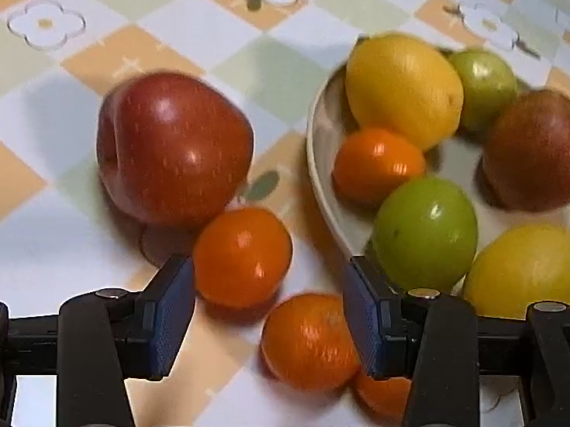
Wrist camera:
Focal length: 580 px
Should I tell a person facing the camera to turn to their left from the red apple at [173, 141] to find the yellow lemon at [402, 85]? Yes.
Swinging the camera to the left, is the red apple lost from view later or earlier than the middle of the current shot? Later.
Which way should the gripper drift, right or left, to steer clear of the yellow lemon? Left.
